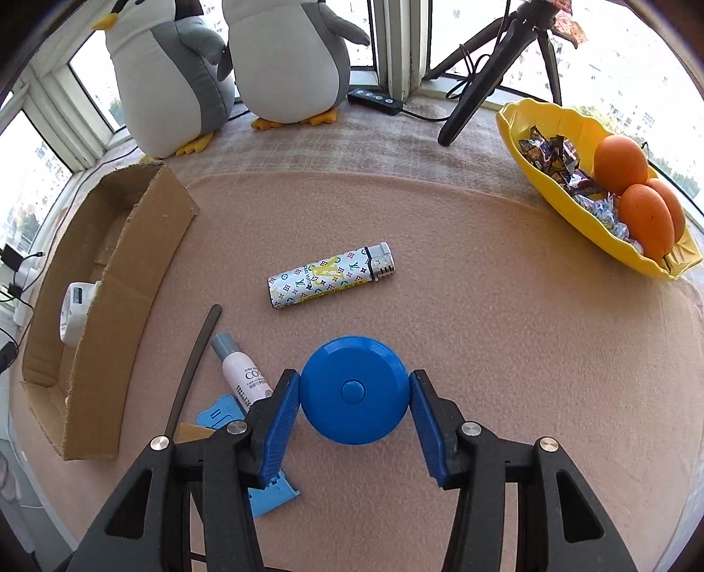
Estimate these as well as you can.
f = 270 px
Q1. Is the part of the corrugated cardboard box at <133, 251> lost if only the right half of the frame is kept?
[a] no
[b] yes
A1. b

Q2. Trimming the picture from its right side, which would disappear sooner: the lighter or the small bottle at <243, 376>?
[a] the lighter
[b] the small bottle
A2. a

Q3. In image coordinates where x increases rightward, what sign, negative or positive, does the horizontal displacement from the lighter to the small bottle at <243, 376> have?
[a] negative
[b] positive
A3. a

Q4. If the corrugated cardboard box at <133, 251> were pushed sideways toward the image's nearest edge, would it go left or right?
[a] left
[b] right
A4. a

